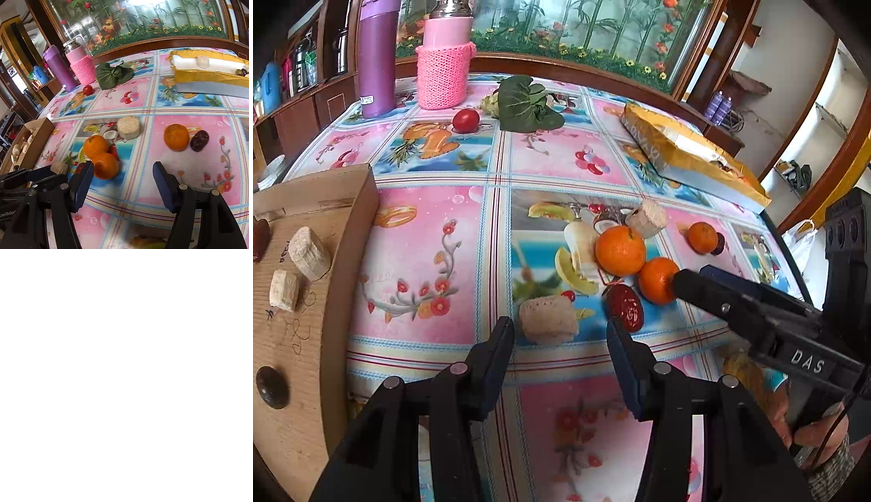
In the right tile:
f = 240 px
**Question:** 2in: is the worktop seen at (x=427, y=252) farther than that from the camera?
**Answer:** Yep.

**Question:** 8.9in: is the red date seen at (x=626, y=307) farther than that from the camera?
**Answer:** Nope.

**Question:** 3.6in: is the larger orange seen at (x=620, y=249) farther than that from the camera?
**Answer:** Yep.

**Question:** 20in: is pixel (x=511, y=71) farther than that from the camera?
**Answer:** Yep.

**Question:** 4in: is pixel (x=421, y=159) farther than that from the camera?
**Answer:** Yep.

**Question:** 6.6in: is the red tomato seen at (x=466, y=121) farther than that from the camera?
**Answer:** Yep.

